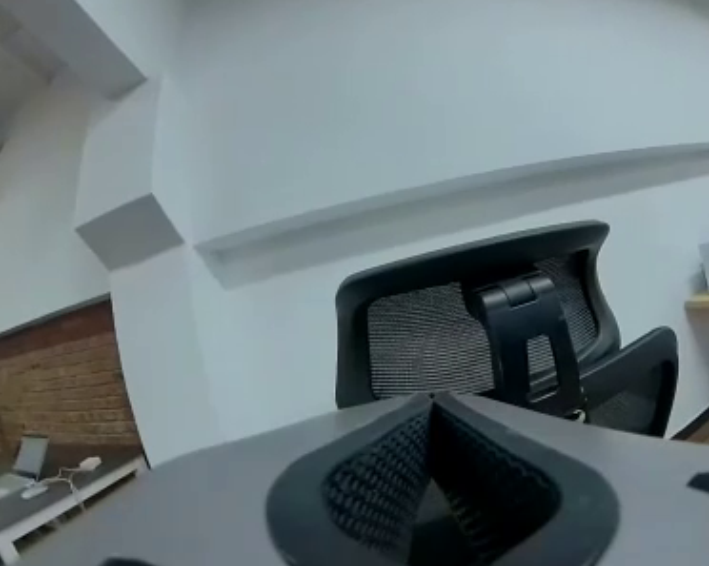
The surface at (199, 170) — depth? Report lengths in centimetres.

102.6

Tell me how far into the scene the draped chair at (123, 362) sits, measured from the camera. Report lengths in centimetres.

Can't see any draped chair.

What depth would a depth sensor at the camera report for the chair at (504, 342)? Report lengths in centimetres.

18.2

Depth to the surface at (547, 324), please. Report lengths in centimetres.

17.7

